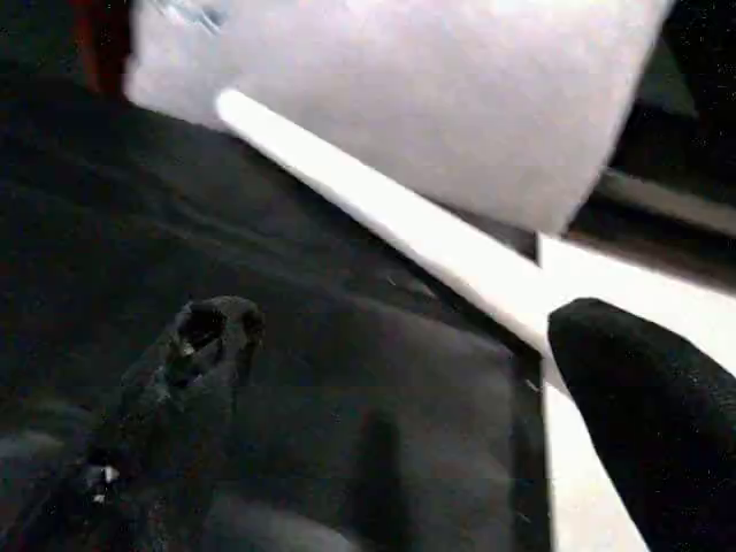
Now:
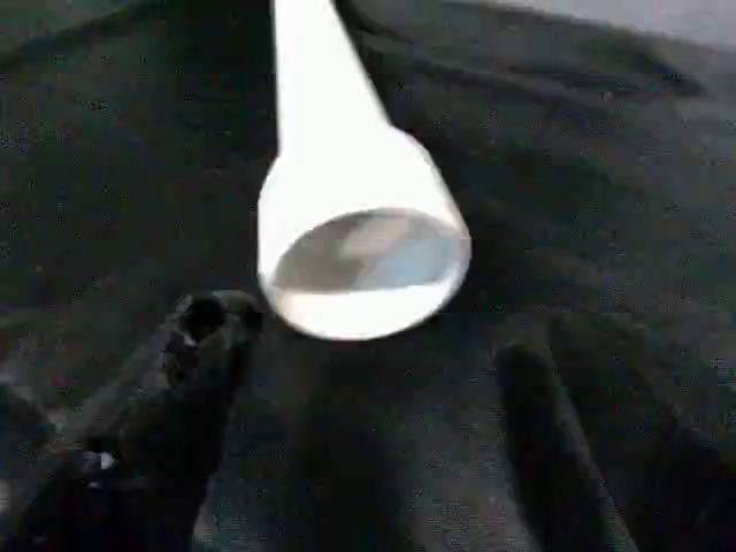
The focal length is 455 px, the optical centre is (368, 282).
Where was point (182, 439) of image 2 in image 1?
on the gripper
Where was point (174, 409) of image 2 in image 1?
on the gripper
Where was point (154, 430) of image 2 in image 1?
on the gripper
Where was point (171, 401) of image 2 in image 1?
on the gripper
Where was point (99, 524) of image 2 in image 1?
on the gripper
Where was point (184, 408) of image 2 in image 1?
on the gripper
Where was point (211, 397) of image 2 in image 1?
on the gripper
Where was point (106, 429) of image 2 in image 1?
on the gripper
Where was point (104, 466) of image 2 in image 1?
on the gripper
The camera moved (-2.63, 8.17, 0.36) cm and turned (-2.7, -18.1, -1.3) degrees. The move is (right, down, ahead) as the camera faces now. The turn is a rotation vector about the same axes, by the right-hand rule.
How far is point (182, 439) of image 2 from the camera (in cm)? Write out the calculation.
Match in image 1: it moves with the camera, so can't triangulate
Estimated depth ≈ 6.7 cm
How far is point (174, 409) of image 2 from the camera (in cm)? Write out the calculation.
Match in image 1: it moves with the camera, so can't triangulate
Estimated depth ≈ 6.6 cm
